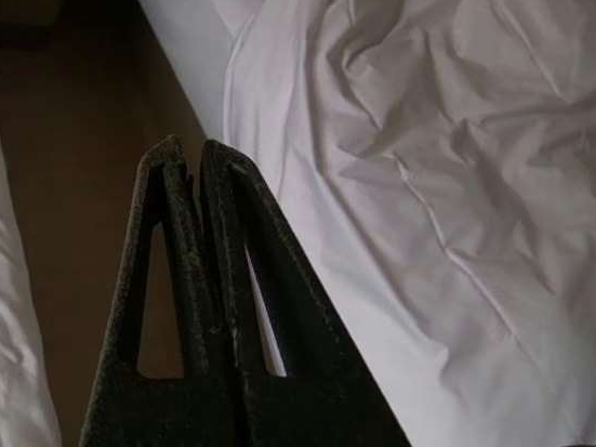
Which sits closer to the camera, pixel <213, 15> or pixel <392, 125>, in this frame? Use a full sentence.
Between pixel <213, 15> and pixel <392, 125>, the lens is nearest to pixel <392, 125>.
Quick one: depth of pixel <5, 61>? No need to be exact. Use a full sentence.
Pixel <5, 61> lies at roughly 1.9 m from the camera.
how far apart pixel <5, 61> and pixel <568, 285>
No need to be exact. Use a full sentence.
A straight line from pixel <5, 61> to pixel <568, 285> would be 1.5 m long.
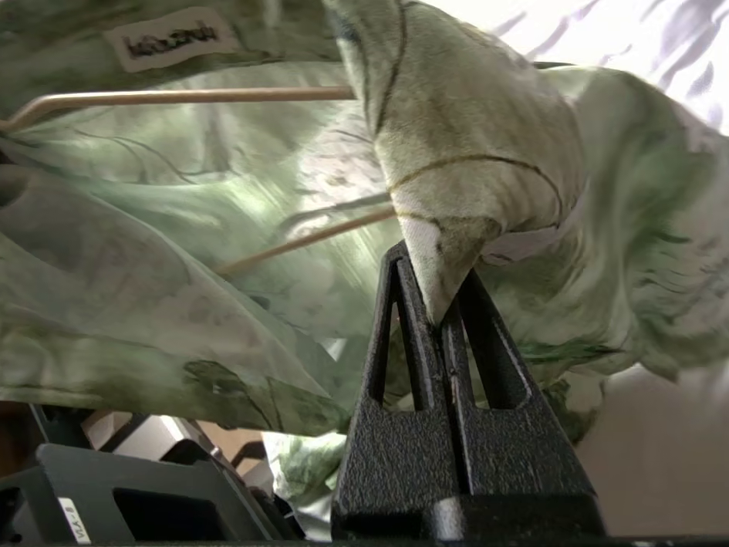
Which sits closer to the camera, pixel <211, 466> or pixel <648, 466>, in this frame? Use a full sentence.
Between pixel <211, 466> and pixel <648, 466>, the lens is nearest to pixel <648, 466>.
Quick one: depth of pixel <592, 32>? No need to be exact. Use a full sentence.
Pixel <592, 32> lies at roughly 0.5 m from the camera.
how far apart pixel <158, 468> and pixel <211, 466>
No need to be exact. Use a full sentence.
A straight line from pixel <158, 468> to pixel <211, 466> would be 0.1 m long.
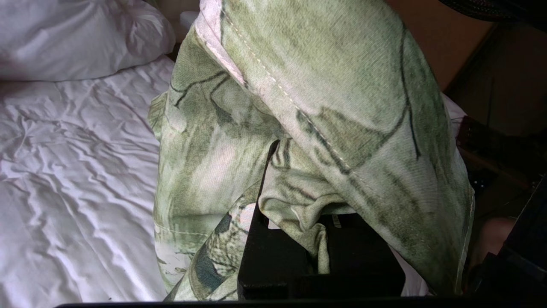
Which sits closer to the camera, pixel <38, 155> or pixel <57, 99>, in this frame? Use a full sentence.
Between pixel <38, 155> and pixel <57, 99>, the lens is nearest to pixel <38, 155>.
Quick one: depth of pixel <87, 78>? No need to be exact. Use a full sentence.
Pixel <87, 78> lies at roughly 0.8 m from the camera.
how far apart pixel <38, 155> and pixel <117, 25>
No need to be exact. Use a full sentence.
A straight line from pixel <38, 155> to pixel <117, 25> would be 0.5 m long.
